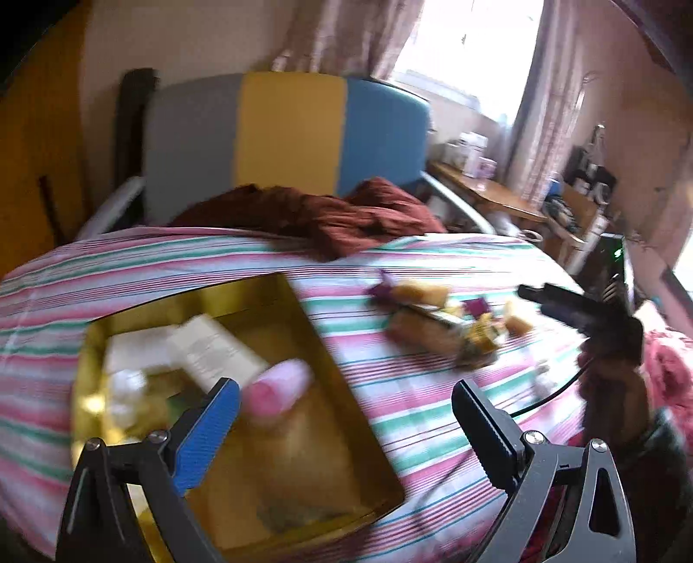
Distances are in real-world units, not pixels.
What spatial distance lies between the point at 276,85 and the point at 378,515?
1099mm

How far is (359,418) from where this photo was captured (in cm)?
21.6

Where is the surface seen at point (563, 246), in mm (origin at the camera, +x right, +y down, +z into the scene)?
(1740, -450, 1547)

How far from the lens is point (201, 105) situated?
636 mm

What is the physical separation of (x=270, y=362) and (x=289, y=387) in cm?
9.1

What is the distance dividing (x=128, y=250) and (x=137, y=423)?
35.0 centimetres

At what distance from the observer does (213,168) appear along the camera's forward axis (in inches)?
30.51

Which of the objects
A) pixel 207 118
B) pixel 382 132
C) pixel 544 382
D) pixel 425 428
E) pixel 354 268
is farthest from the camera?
pixel 382 132

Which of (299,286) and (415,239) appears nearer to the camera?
(299,286)

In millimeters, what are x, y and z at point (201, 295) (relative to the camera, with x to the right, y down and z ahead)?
(-169, -9, 281)

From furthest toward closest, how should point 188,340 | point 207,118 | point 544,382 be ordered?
point 207,118 > point 544,382 > point 188,340

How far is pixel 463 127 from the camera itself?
1.177m

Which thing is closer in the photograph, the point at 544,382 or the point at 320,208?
the point at 544,382

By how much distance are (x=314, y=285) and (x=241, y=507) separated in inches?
11.92

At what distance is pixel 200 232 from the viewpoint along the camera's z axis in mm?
435

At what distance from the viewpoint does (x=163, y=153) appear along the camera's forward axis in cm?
67.9

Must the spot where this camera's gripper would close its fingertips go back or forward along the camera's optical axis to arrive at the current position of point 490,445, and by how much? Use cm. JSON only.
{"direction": "back", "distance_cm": 6.1}

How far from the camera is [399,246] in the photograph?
51.0 centimetres

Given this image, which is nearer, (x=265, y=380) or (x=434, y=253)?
(x=265, y=380)

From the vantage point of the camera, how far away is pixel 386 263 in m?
0.465

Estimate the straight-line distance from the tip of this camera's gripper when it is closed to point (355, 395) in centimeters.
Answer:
9.8

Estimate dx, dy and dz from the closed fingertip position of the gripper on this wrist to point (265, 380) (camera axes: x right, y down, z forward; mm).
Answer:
(-62, 25, 64)

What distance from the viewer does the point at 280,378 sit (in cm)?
20.1

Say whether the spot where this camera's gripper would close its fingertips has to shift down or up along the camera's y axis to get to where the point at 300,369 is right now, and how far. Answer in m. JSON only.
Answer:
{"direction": "down", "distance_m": 0.024}

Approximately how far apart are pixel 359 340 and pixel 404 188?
2.957 feet

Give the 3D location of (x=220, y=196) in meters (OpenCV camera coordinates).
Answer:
(-0.320, -0.275, 0.593)

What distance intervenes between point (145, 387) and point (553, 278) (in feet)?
3.052
